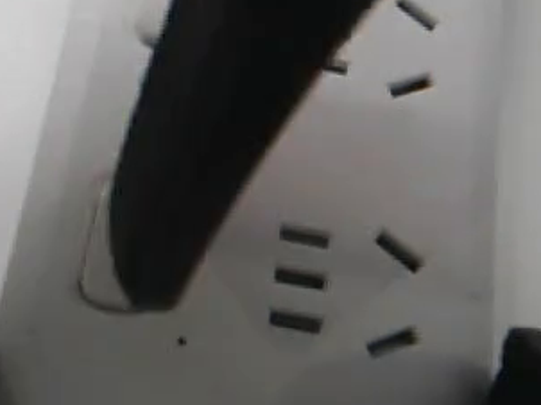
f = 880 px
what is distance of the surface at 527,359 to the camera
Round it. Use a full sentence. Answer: Measured from the camera, the surface at 527,359 is 5 inches away.
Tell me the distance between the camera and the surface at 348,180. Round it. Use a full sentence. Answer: From the viewpoint of this photo, the surface at 348,180 is 5 inches away.
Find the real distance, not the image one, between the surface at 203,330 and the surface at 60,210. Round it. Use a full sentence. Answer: A string stretched from the surface at 203,330 to the surface at 60,210 would measure 1 inch.
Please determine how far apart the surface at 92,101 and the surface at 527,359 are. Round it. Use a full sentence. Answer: The Euclidean distance from the surface at 92,101 to the surface at 527,359 measures 3 inches.
